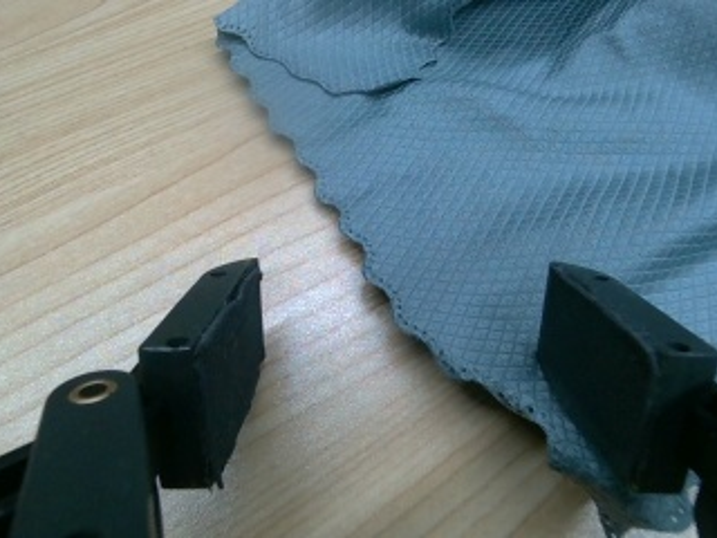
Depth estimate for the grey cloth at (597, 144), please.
127 millimeters
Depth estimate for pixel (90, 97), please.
148 millimeters
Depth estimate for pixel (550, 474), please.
96 millimeters
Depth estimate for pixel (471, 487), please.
94 millimeters
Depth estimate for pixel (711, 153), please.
121 millimeters
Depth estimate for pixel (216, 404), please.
70 millimeters
